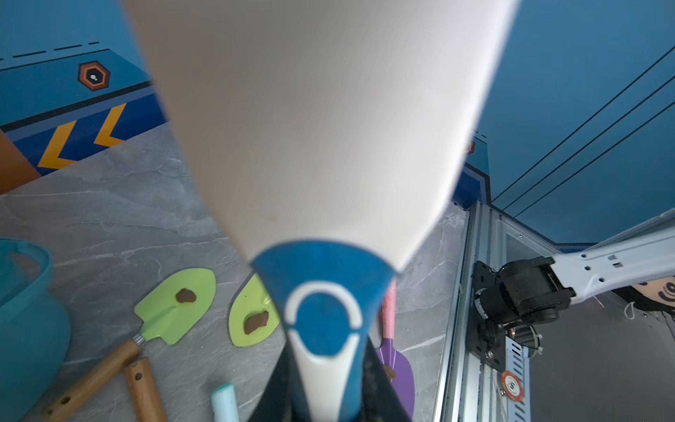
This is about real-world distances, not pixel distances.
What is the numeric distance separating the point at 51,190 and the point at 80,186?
0.034 m

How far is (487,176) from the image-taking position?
25.33 inches

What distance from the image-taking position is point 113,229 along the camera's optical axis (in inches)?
14.50

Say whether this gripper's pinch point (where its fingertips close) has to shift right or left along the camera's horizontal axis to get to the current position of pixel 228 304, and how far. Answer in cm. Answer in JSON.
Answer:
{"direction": "left", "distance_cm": 15.2}

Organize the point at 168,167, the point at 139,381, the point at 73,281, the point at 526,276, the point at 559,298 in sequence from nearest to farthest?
the point at 139,381 → the point at 73,281 → the point at 559,298 → the point at 526,276 → the point at 168,167

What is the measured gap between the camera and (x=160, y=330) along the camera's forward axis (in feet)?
1.015

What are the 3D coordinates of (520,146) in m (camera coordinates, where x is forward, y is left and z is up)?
(0.566, -0.458, 0.137)

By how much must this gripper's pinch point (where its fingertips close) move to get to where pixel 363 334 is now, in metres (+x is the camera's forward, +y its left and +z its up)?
(-0.038, -0.008, 0.022)

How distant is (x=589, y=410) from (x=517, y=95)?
22.75 inches

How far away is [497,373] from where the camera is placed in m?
0.412

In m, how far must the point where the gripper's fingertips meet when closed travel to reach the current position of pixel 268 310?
0.298

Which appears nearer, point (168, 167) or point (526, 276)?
point (526, 276)

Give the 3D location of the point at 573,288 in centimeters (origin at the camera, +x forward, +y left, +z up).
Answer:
(34.1, -35.2, -10.9)

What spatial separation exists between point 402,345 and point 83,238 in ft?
1.699

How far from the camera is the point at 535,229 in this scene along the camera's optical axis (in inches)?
25.89

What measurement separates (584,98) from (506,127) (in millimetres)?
127

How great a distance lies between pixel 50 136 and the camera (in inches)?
15.03

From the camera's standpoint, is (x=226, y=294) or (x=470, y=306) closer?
(x=226, y=294)

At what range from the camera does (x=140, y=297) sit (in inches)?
12.92

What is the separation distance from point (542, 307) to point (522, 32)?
0.469 meters

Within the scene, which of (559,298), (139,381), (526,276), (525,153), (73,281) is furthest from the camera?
(525,153)

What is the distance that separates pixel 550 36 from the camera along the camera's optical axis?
1.442ft

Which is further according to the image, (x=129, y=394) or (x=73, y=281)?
(x=73, y=281)

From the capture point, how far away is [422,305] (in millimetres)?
446

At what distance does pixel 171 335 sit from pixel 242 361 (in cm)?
9.7

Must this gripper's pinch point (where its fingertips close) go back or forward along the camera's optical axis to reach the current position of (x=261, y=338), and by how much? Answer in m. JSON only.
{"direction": "forward", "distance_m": 0.242}

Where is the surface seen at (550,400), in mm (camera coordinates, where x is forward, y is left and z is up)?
(412, -385, -315)
